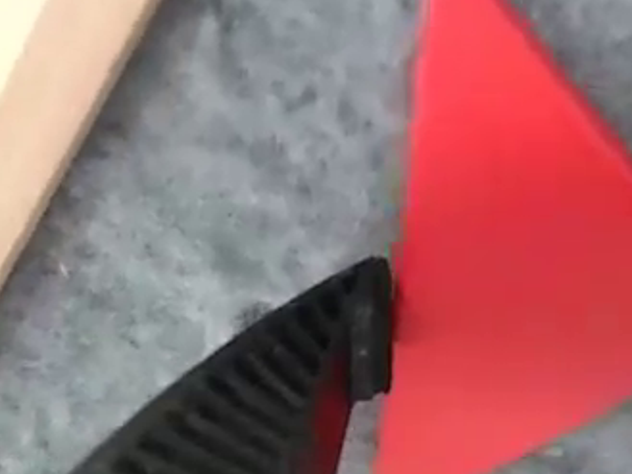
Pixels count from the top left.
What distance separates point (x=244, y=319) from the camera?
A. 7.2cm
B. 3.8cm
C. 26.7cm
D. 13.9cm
D.
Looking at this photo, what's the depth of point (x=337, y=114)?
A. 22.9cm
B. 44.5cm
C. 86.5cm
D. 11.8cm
D.
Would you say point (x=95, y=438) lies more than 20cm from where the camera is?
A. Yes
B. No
B.
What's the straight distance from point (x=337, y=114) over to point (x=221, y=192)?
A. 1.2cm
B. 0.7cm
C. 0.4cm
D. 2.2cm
D.
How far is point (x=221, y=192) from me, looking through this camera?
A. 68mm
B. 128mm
B.
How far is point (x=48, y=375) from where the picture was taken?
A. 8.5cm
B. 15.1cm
B.
